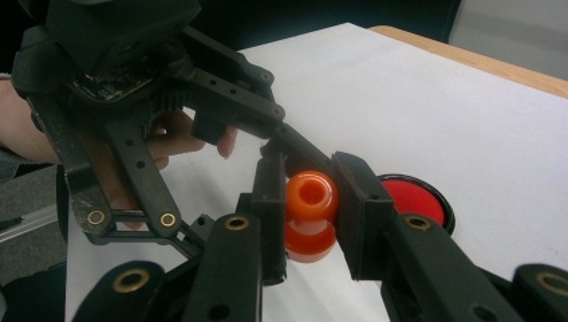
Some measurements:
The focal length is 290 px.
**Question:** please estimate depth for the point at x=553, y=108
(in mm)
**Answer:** 310

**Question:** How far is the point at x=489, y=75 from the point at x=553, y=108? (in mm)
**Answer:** 86

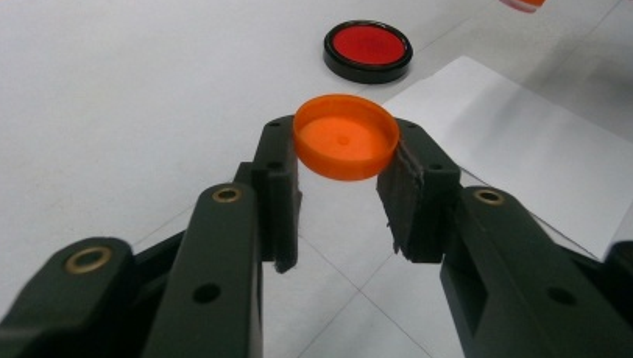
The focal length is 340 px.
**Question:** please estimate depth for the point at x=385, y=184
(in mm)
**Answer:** 109

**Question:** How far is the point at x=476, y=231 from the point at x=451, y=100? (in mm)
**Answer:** 199

